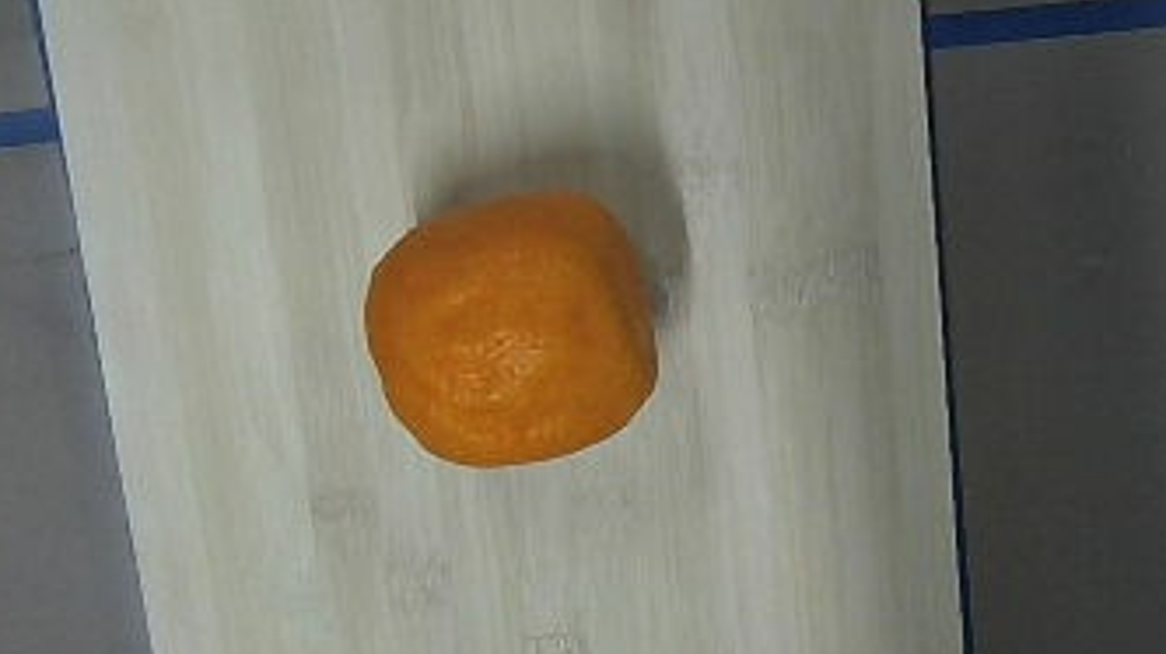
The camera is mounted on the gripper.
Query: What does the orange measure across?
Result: 70 mm, roughly.
